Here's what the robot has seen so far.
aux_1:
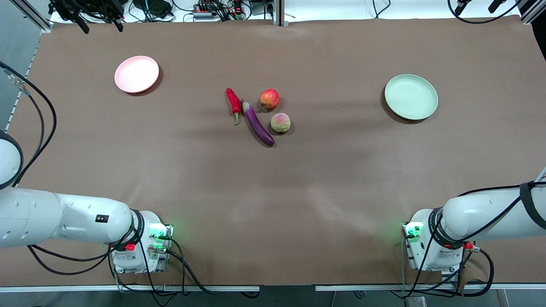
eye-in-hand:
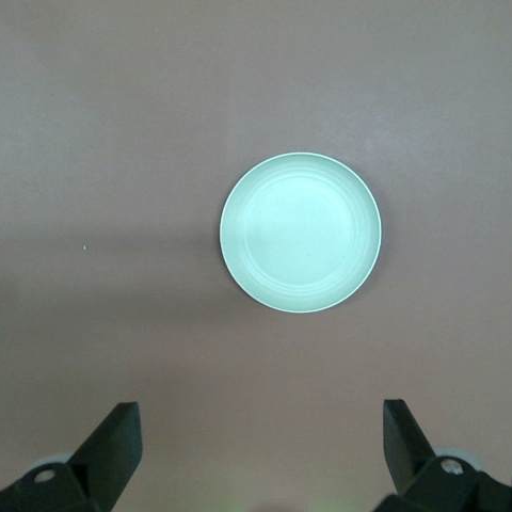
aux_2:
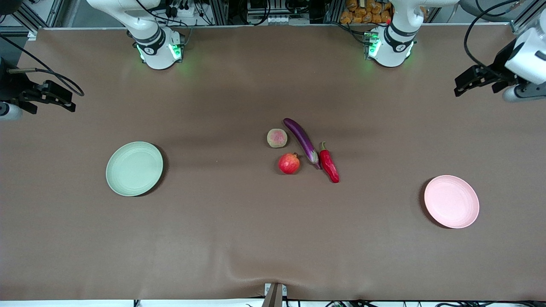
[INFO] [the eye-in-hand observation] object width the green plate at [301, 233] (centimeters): 23
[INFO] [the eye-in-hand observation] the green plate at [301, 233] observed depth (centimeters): 59
